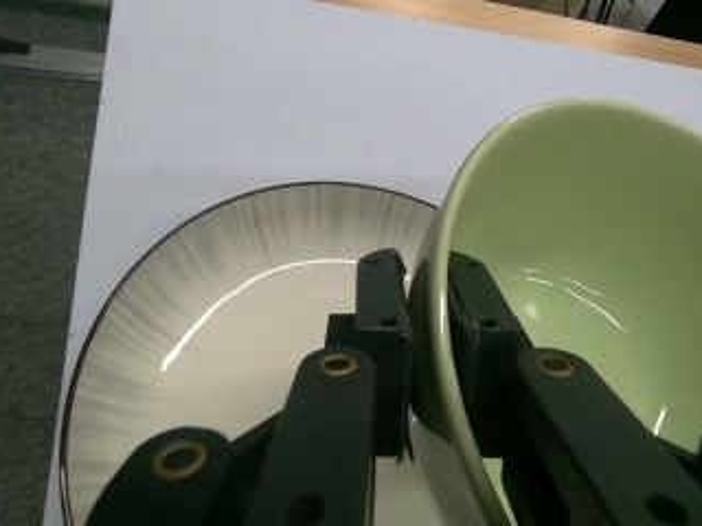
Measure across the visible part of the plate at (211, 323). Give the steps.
Physical span ≈ 14.3 cm
Edge pixels: (61, 495), (348, 184)
Span in the image = √((348 - 61)² + (495 - 184)²) = 423 px
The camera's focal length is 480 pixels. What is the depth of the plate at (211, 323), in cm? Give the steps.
Distance from the camera = focal length · physical span / span in the image = 480 · 14.3 / 423 = 16.2 cm
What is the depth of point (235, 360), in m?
0.17
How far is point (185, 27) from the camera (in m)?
0.28
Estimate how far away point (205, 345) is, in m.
0.17
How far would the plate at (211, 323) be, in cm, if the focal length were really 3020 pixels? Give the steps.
Distance from the camera = focal length · physical span / span in the image = 3020 · 14.3 / 423 = 102.1 cm
